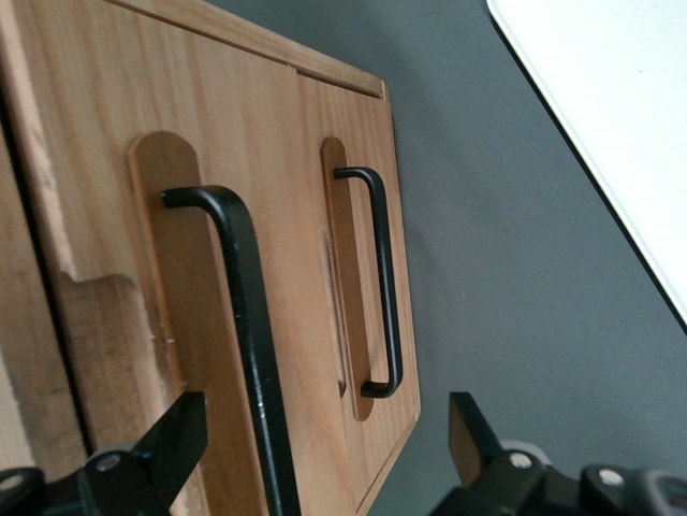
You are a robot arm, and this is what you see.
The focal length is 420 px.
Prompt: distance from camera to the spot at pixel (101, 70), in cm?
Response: 13.7

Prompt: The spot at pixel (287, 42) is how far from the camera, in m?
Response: 0.245

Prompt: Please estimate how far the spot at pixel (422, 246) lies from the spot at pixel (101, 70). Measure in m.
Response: 0.318

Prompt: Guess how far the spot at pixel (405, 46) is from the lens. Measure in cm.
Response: 37.3

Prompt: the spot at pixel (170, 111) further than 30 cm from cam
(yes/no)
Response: no

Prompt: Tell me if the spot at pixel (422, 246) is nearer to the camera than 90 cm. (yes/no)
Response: yes

